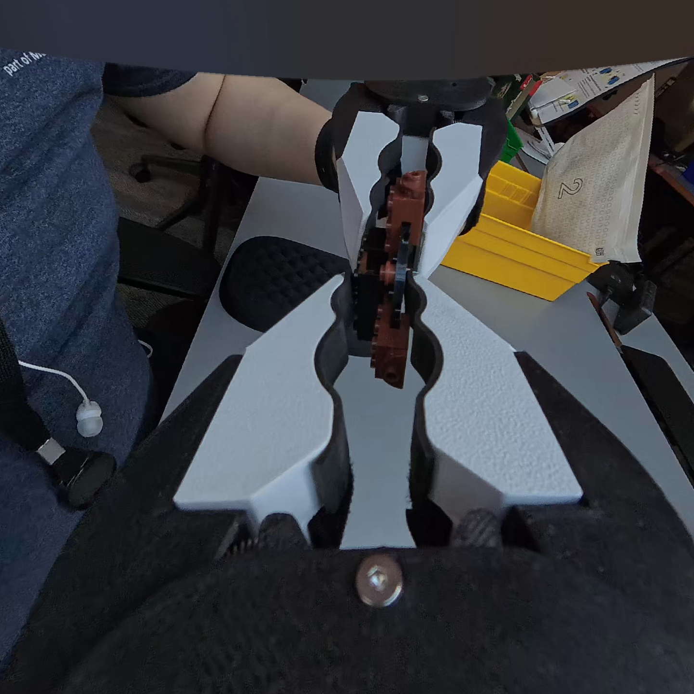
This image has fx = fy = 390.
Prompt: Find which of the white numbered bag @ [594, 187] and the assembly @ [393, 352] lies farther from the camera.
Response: the white numbered bag

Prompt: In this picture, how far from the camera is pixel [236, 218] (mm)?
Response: approximately 1468 millimeters

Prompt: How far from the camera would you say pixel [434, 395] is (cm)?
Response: approximately 8.3 centimeters

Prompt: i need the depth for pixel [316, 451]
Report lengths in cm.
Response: approximately 7.4 centimeters

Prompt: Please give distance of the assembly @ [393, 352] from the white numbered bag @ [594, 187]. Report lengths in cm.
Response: approximately 55.5 centimeters

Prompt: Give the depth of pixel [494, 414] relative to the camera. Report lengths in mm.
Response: approximately 77 millimeters

